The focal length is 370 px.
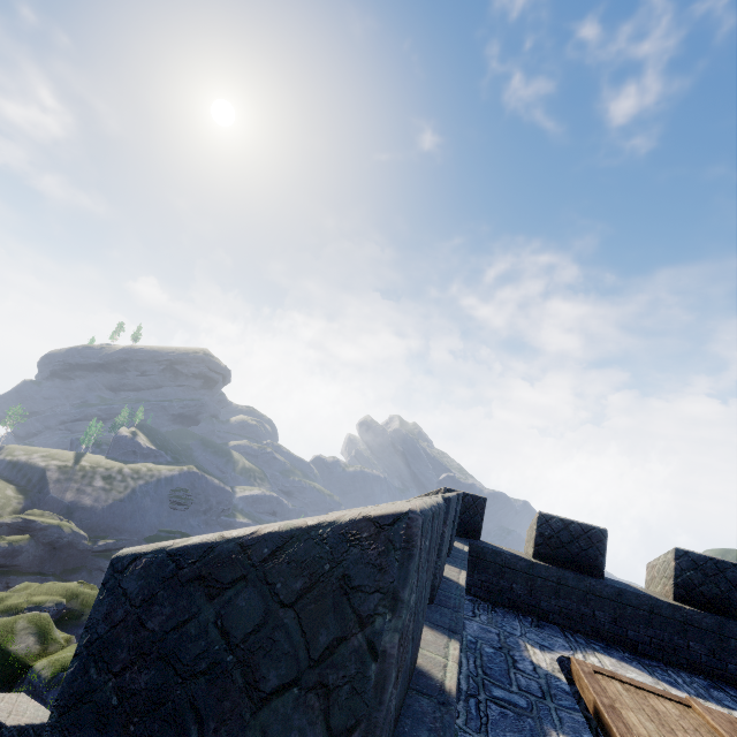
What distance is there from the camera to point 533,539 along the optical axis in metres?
7.95

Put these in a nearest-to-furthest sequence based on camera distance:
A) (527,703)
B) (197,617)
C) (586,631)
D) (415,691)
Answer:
(197,617) < (415,691) < (527,703) < (586,631)

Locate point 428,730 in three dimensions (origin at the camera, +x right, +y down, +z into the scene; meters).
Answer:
(0.28, 1.67, 1.70)

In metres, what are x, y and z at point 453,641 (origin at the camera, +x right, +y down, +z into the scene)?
(0.62, 2.01, 2.71)

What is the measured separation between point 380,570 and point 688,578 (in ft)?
29.7

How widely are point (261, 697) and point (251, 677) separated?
7 cm

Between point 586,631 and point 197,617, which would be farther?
point 586,631

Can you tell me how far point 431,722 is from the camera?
176 centimetres

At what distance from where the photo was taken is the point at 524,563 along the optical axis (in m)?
7.60

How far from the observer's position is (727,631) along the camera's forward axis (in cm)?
651

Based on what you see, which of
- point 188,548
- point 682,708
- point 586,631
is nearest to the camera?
point 188,548

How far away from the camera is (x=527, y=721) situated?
380cm

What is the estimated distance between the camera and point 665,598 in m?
7.12

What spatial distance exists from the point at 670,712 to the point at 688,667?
2.50 meters

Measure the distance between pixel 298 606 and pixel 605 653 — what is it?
7806 mm

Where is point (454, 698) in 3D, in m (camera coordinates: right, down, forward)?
(0.47, 1.79, 2.00)

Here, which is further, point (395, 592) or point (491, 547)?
point (491, 547)

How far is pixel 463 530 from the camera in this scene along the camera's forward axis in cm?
832

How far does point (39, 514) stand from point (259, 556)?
109m

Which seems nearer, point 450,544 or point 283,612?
point 283,612

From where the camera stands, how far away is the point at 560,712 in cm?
413

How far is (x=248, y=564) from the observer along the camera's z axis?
1.38m

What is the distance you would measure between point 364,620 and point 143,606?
0.89 meters
